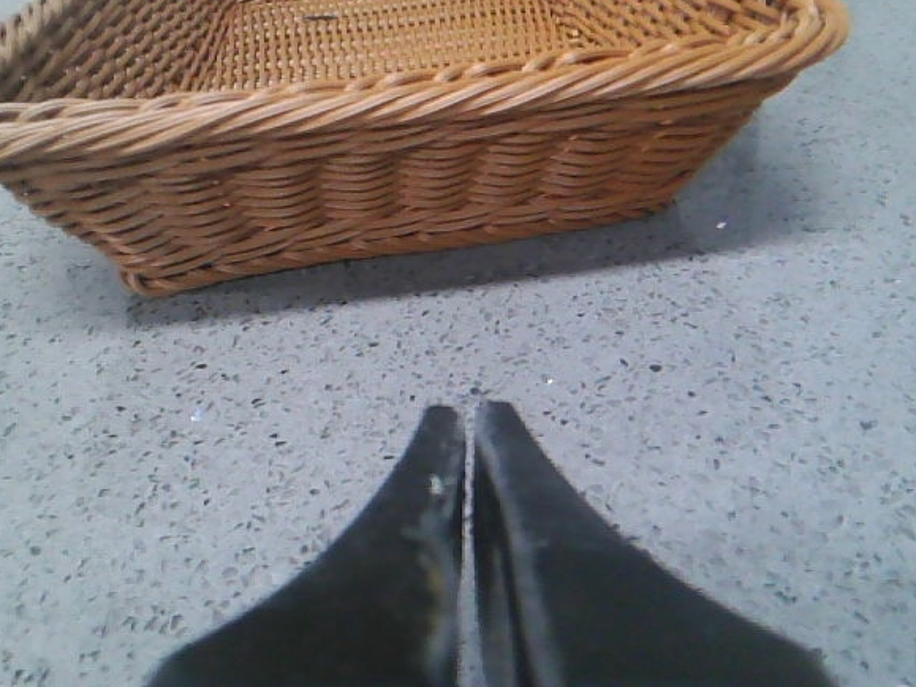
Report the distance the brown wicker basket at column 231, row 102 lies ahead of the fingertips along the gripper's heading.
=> Looking down the gripper's axis, the fingertips are behind the brown wicker basket at column 231, row 102 by 8.4 centimeters.
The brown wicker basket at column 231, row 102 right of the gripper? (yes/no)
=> no
